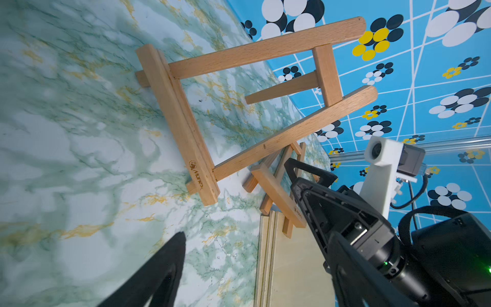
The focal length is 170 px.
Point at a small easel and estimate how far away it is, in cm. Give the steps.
Position in the image: (161, 75)
Opposite edges: (169, 126), (377, 92)
Size in the image = √((377 - 169)² + (126 - 92)²) = 211 px
Physical size ≈ 24.8 cm
Depth = focal length · physical size / size in the image = 170 · 24.8 / 211 = 20.0 cm
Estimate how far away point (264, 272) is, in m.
0.36
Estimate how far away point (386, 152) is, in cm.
18.9
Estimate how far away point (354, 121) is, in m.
0.73
